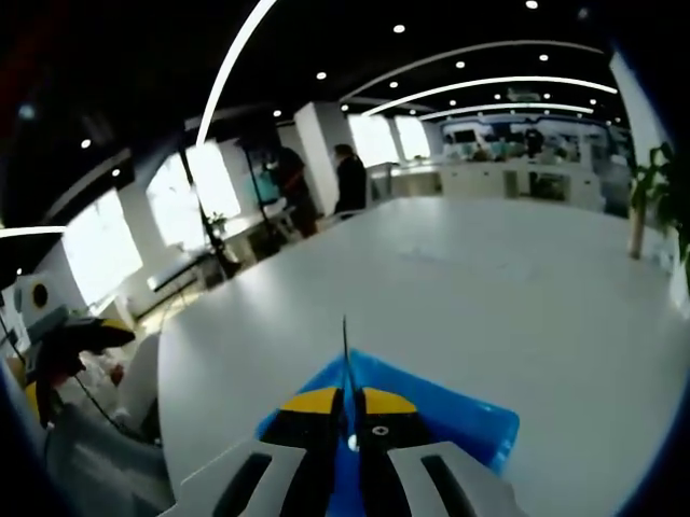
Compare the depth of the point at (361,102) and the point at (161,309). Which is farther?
The point at (361,102).
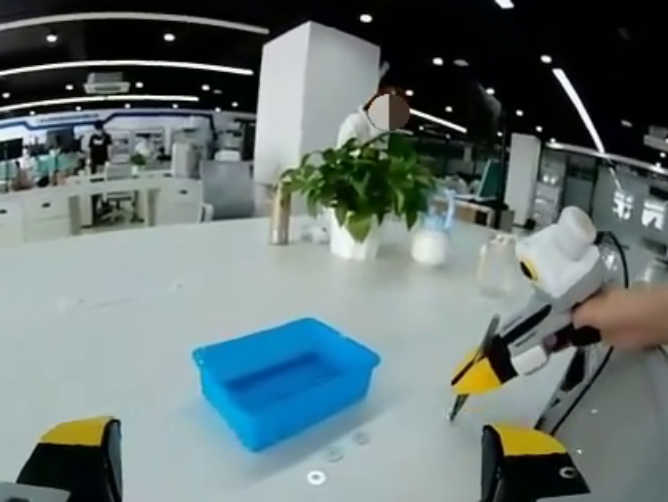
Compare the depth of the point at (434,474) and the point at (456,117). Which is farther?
The point at (456,117).
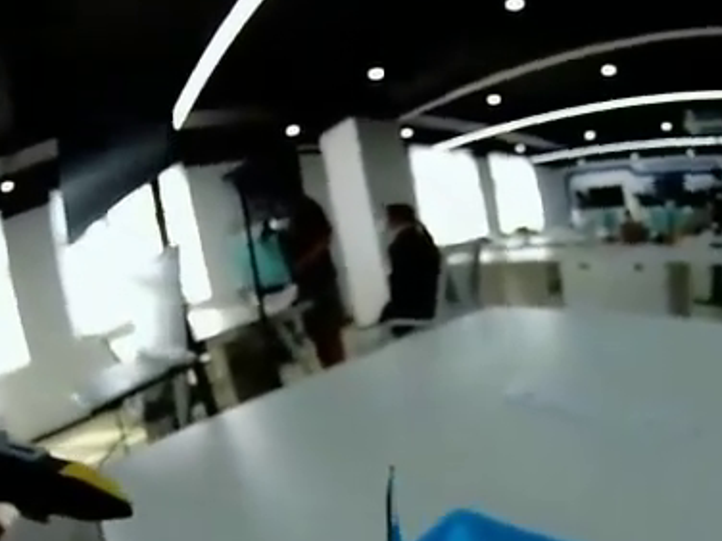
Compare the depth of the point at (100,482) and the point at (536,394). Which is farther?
The point at (536,394).
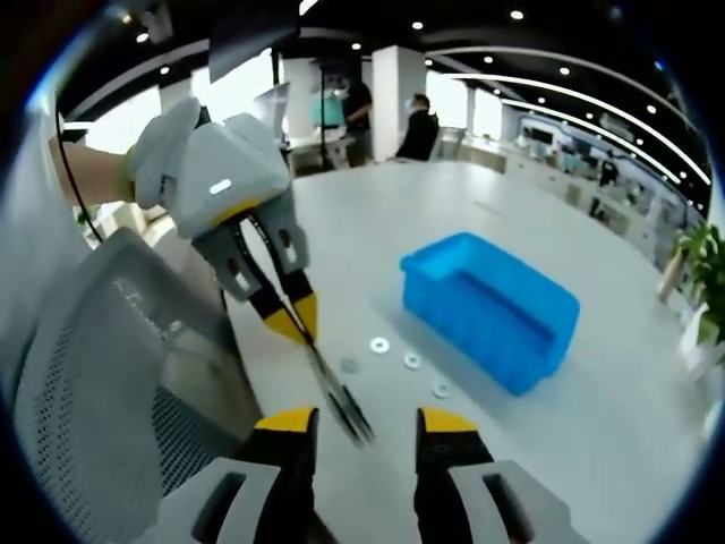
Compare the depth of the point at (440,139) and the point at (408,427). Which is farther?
The point at (440,139).
